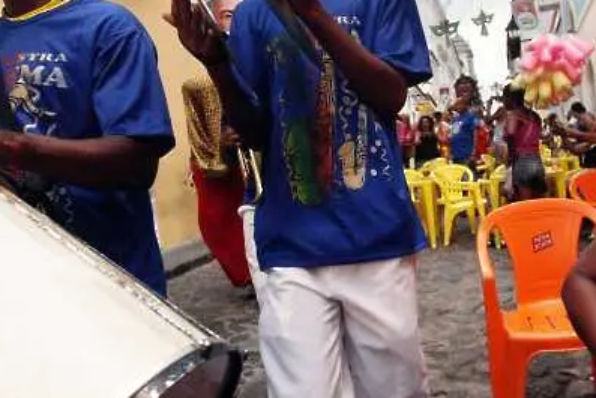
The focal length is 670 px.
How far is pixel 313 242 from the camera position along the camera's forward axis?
64.9 inches

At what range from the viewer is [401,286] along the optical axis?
66.9 inches

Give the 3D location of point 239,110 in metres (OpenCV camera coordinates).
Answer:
(-0.14, -0.22, 1.73)

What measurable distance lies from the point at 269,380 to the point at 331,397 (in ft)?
0.53

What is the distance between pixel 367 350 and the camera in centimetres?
169

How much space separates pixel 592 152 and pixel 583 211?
18.0 feet

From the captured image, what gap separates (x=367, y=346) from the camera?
168 cm

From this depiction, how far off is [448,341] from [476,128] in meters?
6.60

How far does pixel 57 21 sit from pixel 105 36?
123mm

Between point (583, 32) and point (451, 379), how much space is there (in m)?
15.8

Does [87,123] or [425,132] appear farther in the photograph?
[425,132]

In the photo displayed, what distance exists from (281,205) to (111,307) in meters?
0.83

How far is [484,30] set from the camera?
1164 inches

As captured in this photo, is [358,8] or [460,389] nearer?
[358,8]

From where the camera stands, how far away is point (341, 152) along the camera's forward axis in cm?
171

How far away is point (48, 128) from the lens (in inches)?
65.0

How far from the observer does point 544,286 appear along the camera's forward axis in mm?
3050

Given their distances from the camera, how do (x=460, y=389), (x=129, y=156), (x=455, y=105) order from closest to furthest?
(x=129, y=156) < (x=460, y=389) < (x=455, y=105)

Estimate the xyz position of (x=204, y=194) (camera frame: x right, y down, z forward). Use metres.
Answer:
(-0.63, -0.03, 4.76)

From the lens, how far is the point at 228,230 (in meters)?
4.77

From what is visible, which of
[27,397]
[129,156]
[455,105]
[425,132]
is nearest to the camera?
[27,397]

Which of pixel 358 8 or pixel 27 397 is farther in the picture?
pixel 358 8

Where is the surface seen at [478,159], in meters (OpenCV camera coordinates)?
(2.84, -0.61, 10.20)
